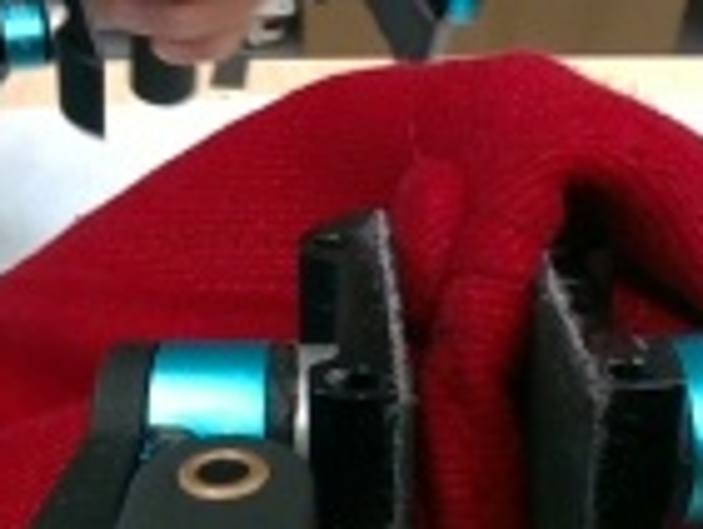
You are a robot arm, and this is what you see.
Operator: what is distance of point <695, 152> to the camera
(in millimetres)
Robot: 98 millimetres or so.
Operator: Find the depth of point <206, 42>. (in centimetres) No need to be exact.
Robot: Close to 35 centimetres.
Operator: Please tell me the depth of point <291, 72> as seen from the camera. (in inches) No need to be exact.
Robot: It's 26 inches away.
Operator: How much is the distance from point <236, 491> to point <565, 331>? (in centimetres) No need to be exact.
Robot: ~3 centimetres
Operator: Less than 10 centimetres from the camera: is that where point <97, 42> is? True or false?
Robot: false
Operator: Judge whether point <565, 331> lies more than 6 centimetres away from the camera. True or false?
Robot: true
